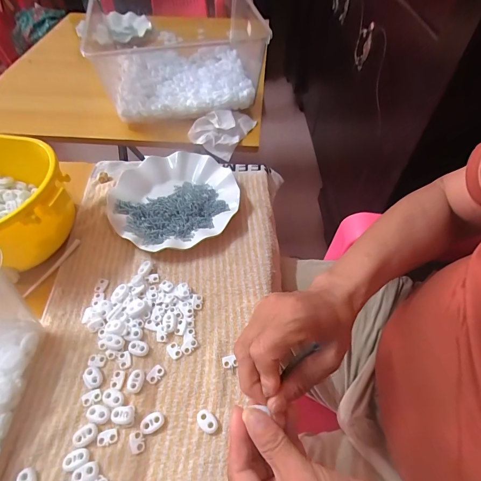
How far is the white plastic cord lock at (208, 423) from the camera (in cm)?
30.6
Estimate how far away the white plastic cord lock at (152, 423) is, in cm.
30.5
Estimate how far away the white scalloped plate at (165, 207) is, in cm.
46.9
